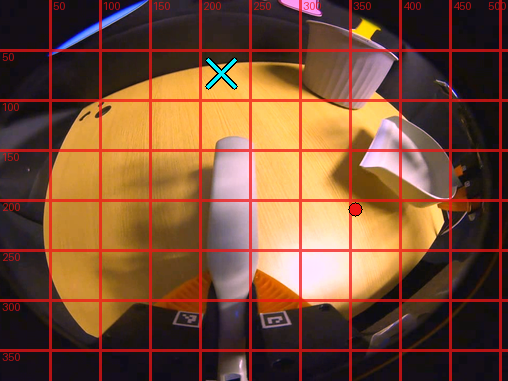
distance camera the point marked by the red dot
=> roughly 0.212 meters
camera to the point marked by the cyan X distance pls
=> roughly 0.318 meters
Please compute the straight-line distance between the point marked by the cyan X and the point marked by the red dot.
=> roughly 0.434 meters
